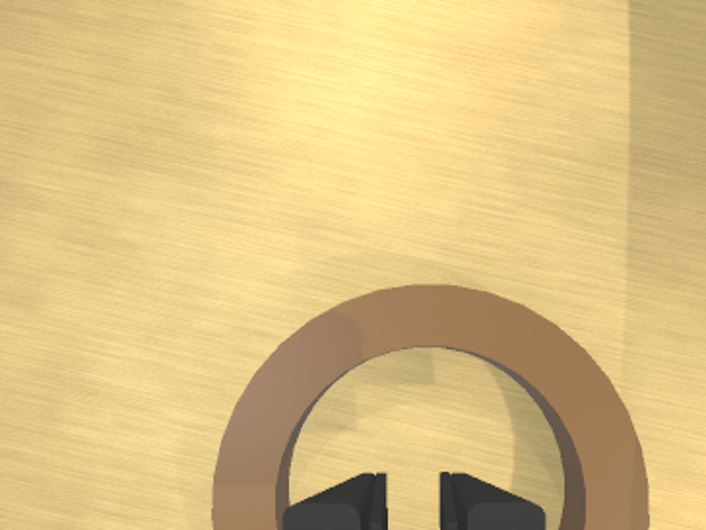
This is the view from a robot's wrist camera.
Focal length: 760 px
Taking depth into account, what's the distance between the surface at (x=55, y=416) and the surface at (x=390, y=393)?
3.7 inches
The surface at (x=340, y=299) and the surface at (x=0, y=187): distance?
4.0 inches
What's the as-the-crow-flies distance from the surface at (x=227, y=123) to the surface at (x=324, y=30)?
1.5 inches
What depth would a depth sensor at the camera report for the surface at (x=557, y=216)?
8.4 inches
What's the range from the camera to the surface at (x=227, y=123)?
8.7 inches
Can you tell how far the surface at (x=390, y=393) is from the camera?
8.2 inches
